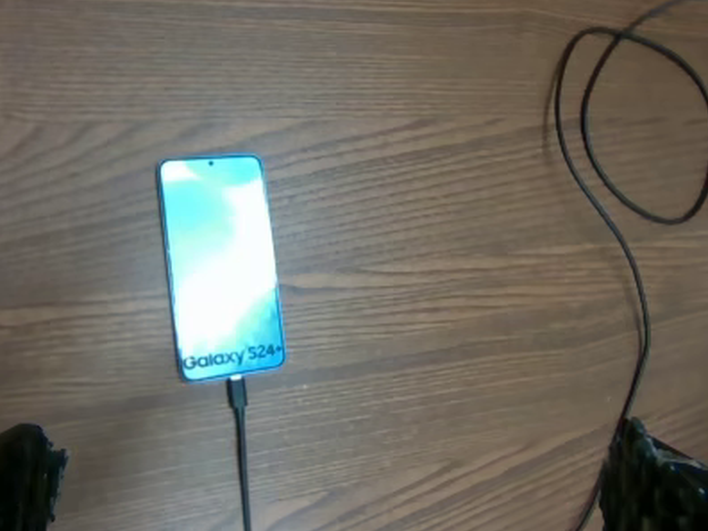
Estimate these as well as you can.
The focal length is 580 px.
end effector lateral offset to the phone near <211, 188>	left: 0.090 m
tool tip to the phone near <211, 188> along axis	0.322 m
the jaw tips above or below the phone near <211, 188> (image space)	below
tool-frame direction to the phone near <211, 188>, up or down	down
